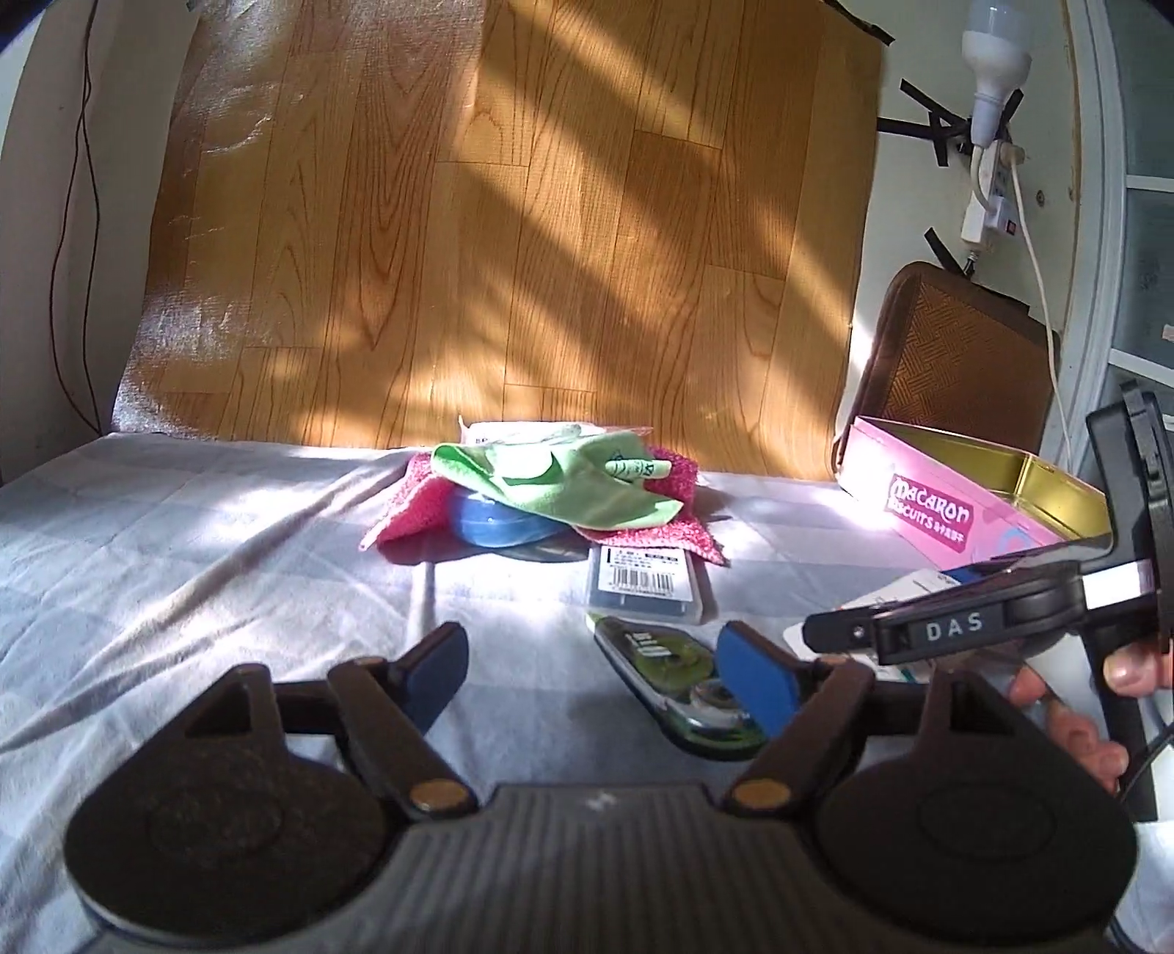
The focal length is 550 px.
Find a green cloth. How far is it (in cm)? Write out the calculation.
Location: (560, 478)
Opposite edges: (553, 439), (559, 520)
Size in pixels = √((559 - 553)² + (520 - 439)²) = 81 px
Physical size ≈ 4.3 cm
Distance from the camera = focal length × physical size / size in pixels = 550 × 4.3 / 81 = 29.2 cm
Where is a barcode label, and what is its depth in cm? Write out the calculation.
Location: (658, 574)
Opposite edges: (598, 566), (689, 576)
Size in pixels = √((689 - 598)² + (576 - 566)²) = 92 px
Physical size ≈ 4.7 cm
Distance from the camera = focal length × physical size / size in pixels = 550 × 4.7 / 92 = 28.1 cm
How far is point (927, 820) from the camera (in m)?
0.048
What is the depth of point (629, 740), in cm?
18.2
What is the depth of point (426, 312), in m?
0.477
